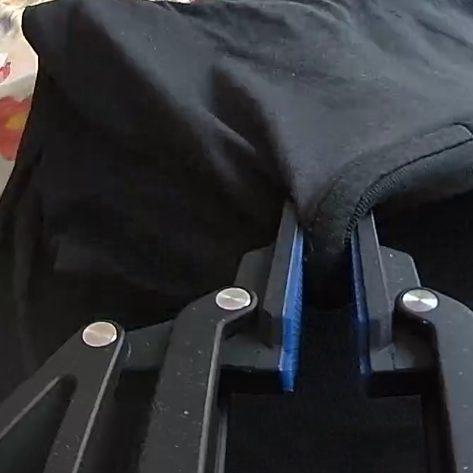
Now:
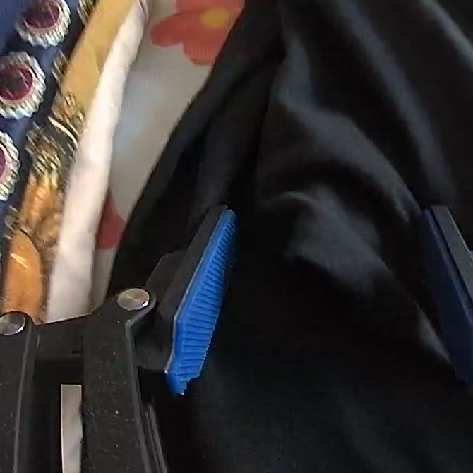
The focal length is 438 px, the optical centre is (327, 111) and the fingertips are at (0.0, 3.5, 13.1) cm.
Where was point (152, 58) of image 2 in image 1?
out of view
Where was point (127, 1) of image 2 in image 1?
out of view
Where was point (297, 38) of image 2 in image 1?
[62, 134]
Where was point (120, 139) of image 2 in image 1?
out of view
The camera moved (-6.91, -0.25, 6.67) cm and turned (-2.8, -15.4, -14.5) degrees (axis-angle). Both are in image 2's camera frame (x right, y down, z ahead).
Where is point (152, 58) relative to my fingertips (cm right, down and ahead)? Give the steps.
In image 1: out of view, so can't triangulate
Depth ≈ 16.7 cm
Right of the camera ≈ -7.1 cm
Down from the camera ≈ -2.2 cm
Offset = (right, down, depth) − fingertips = (-7.1, -2.2, 16.7) − (0.0, 3.5, 13.1) = (-7.1, -5.7, 3.6) cm
Would the fingertips close on that exact spot? no
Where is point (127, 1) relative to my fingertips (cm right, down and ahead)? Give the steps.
In image 1: out of view, so can't triangulate
Depth ≈ 13.6 cm
Right of the camera ≈ -6.9 cm
Down from the camera ≈ -3.8 cm
Offset = (right, down, depth) − fingertips = (-6.9, -3.8, 13.6) − (0.0, 3.5, 13.1) = (-6.9, -7.3, 0.5) cm
Would the fingertips close on that exact spot? no
